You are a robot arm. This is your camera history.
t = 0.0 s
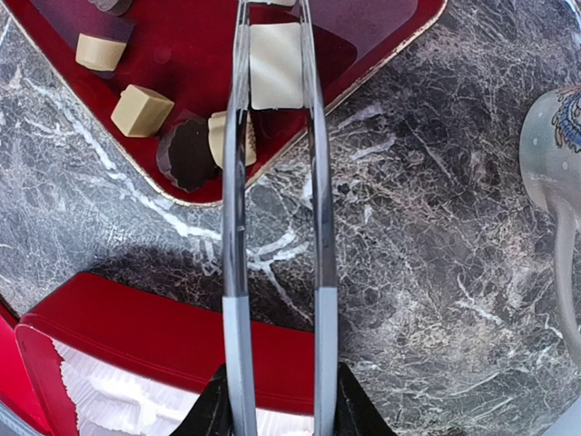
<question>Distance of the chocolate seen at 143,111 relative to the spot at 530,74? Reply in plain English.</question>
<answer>The distance is about 0.199 meters.</answer>
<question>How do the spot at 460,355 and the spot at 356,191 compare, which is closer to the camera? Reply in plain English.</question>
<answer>The spot at 356,191, it seems.</answer>
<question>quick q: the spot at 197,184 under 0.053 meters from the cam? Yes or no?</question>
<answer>No</answer>
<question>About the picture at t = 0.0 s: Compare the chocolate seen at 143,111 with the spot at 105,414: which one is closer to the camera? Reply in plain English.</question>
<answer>It's the chocolate seen at 143,111.</answer>
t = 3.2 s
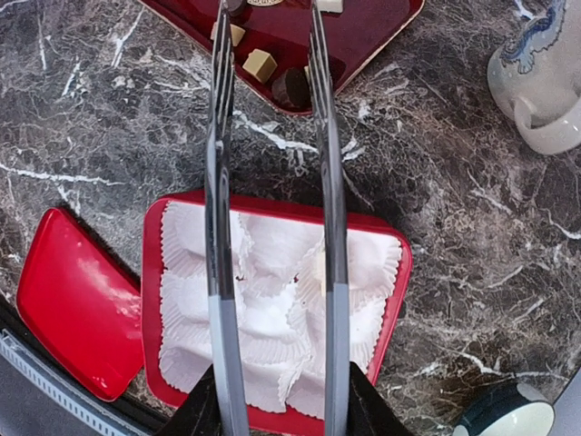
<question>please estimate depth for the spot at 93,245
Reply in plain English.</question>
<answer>Its depth is about 0.264 meters.</answer>
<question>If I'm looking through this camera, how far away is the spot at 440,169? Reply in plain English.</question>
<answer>Its depth is about 0.228 meters.</answer>
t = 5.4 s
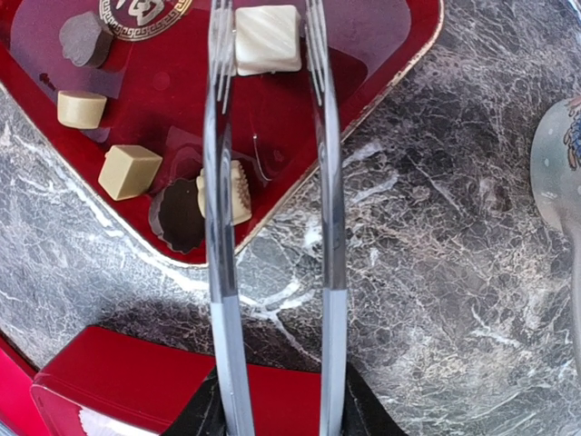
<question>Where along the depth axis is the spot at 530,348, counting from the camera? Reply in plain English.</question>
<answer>The camera is 0.151 meters from the spot at 530,348.</answer>
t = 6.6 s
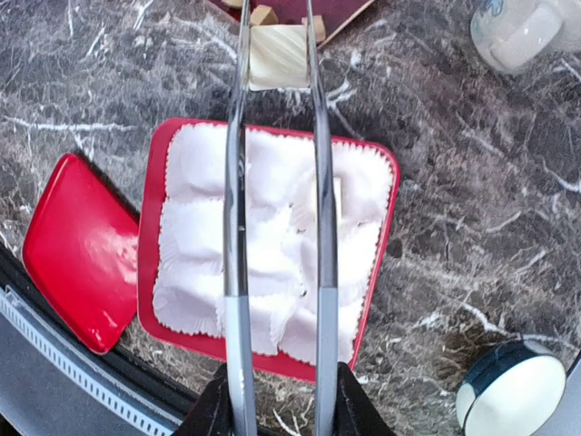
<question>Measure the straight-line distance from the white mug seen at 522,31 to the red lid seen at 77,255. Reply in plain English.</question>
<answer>They're about 0.475 meters apart.</answer>
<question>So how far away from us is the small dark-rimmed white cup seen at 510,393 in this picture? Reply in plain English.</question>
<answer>I'd estimate 0.186 meters.</answer>
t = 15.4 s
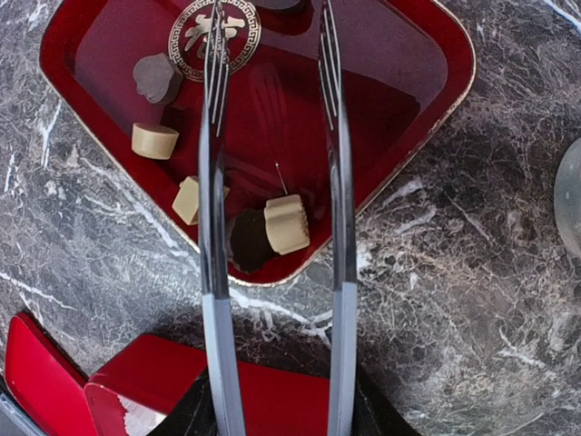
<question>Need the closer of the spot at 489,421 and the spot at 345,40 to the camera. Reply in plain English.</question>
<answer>The spot at 345,40, by the look of it.</answer>
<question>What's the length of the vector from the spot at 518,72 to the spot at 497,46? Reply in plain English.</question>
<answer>approx 0.018 meters</answer>
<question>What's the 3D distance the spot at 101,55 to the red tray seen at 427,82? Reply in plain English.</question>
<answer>Roughly 0.198 meters.</answer>
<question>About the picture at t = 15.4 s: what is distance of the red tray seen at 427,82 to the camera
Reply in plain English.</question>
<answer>Estimated at 0.131 meters.</answer>
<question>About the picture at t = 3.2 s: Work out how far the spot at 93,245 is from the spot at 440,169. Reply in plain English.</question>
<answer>About 0.321 meters.</answer>
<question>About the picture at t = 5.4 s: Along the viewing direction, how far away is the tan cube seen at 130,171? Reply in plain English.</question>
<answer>Roughly 0.114 meters from the viewpoint.</answer>
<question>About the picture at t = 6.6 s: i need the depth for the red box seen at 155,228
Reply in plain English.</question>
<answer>0.252 meters.</answer>
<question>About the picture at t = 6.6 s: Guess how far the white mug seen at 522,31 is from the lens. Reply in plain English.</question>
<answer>About 0.146 meters from the camera.</answer>
